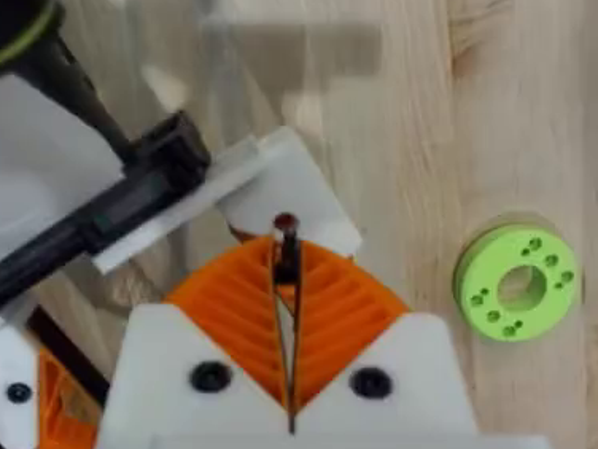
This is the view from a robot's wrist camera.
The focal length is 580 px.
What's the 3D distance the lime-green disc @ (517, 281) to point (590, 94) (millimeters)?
143 millimeters or so.

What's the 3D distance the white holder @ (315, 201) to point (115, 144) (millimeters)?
75 millimeters or so.

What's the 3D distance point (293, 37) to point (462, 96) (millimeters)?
122 millimeters or so.

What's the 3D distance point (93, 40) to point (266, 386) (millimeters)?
292 millimeters or so.

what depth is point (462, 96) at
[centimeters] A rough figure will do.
40 centimeters.

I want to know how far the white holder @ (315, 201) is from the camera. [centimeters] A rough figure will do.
It's about 22 centimeters away.

